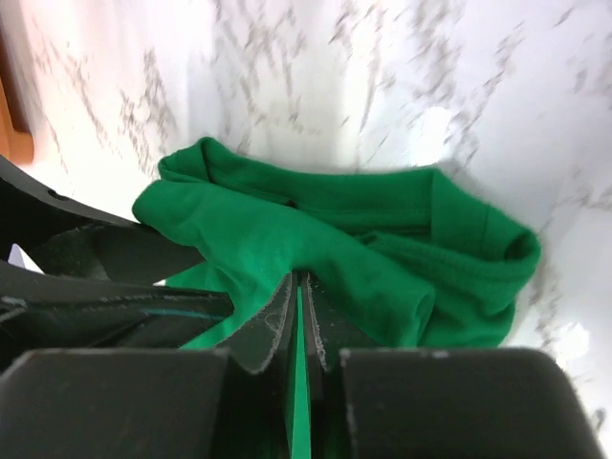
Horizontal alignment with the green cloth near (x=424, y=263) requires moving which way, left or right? The answer is right.
